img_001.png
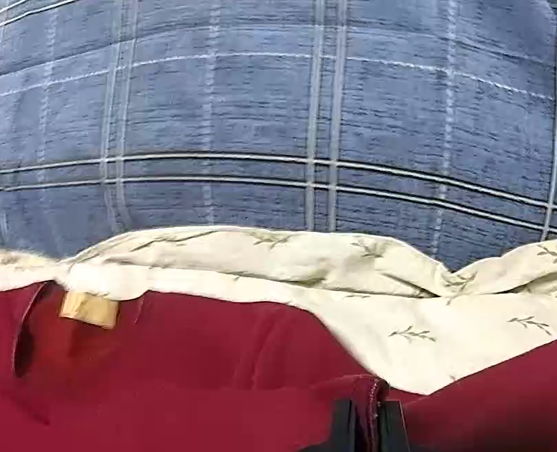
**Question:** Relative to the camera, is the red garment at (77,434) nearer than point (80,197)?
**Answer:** yes

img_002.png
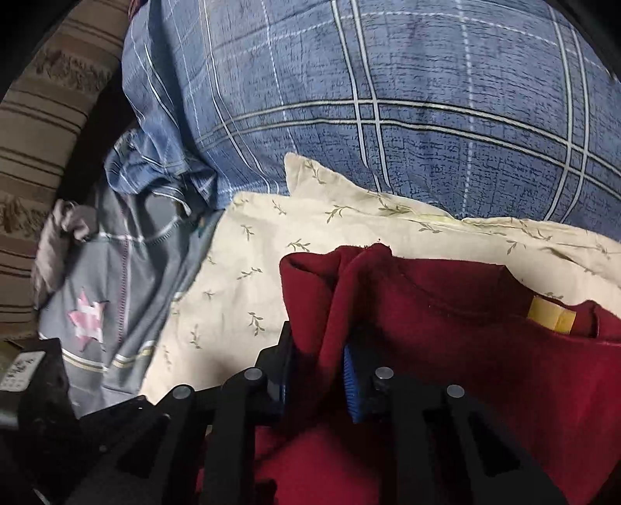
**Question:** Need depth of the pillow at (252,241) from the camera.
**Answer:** 231 mm

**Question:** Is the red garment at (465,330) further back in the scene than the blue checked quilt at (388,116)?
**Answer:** no

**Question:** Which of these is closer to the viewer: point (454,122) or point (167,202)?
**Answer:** point (454,122)

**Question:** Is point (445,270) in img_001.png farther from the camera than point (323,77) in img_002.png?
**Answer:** yes

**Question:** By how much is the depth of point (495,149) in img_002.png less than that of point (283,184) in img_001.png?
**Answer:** 176 mm

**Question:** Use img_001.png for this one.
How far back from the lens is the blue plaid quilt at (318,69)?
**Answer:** 264 mm

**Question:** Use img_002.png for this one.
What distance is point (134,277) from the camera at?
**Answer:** 280 mm

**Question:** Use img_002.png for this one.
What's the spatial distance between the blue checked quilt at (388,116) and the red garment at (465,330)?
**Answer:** 144 mm

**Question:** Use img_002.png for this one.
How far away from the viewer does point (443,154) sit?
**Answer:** 134 mm

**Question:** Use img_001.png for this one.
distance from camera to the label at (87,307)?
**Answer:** 265 mm

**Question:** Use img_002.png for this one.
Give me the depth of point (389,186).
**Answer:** 178 mm

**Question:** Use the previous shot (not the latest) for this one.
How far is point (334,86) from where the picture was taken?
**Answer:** 263 mm

